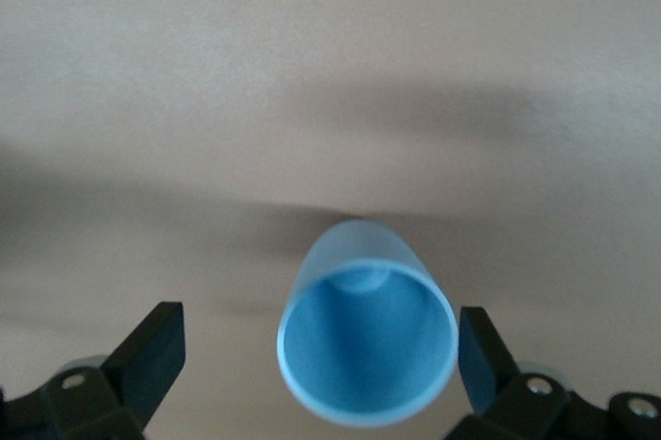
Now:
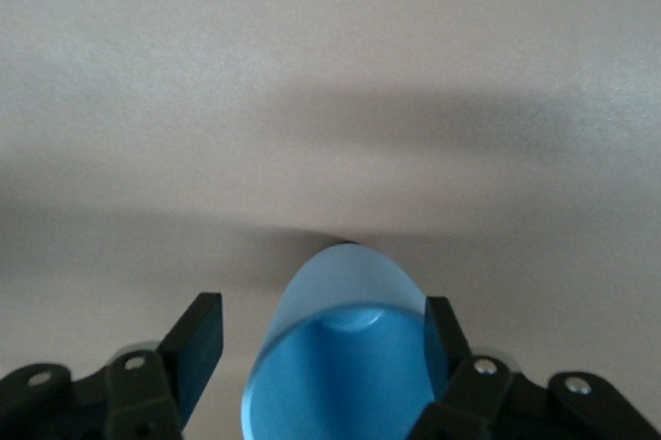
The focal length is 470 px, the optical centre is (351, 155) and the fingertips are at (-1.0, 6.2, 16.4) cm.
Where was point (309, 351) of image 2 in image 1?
[325, 306]
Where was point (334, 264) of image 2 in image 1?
[344, 236]
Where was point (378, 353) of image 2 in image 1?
[385, 308]
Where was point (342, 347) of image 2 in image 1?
[353, 303]
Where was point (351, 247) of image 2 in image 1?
[359, 222]
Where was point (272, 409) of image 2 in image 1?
[298, 352]
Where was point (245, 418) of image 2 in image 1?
[282, 360]
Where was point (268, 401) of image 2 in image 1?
[295, 347]
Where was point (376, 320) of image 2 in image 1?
[382, 281]
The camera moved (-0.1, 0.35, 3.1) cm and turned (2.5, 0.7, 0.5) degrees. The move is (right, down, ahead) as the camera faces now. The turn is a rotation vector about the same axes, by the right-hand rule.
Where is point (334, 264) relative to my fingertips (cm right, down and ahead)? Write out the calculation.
Match in image 1: (344, 236)
Lens distortion: small
Corrected for the turn = (344, 236) rotated by (-2.5, -0.7, -0.5) degrees = (339, 257)
Parallax in y = 257 − 264 = -7 px, too small to triangulate
Depth ≈ 21.8 cm
Right of the camera = (x − centre x) × depth ÷ focal length = (334 − 351) × 21.8 ÷ 470 = -0.8 cm
Down from the camera = (y − centre y) × depth ÷ focal length = (264 − 155) × 21.8 ÷ 470 = 5.1 cm
From the fingertips = (right, down, depth) − fingertips = (-0.8, 5.1, 21.8) − (-1.0, 6.2, 16.4) = (0.2, -1.1, 5.4) cm
Between the fingers? no
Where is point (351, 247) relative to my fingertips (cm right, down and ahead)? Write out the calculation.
Match in image 1: (359, 222)
Lens distortion: small
Corrected for the turn = (359, 222) rotated by (-2.5, -0.7, -0.5) degrees = (354, 243)
Parallax in y = 243 − 247 = -4 px, too small to triangulate
Depth ≈ 24.5 cm
Right of the camera = (x − centre x) × depth ÷ focal length = (351 − 351) × 24.5 ÷ 470 = 0.0 cm
Down from the camera = (y − centre y) × depth ÷ focal length = (247 − 155) × 24.5 ÷ 470 = 4.8 cm
From the fingertips = (right, down, depth) − fingertips = (0.0, 4.8, 24.5) − (-1.0, 6.2, 16.4) = (1.0, -1.4, 8.1) cm
Between the fingers? no
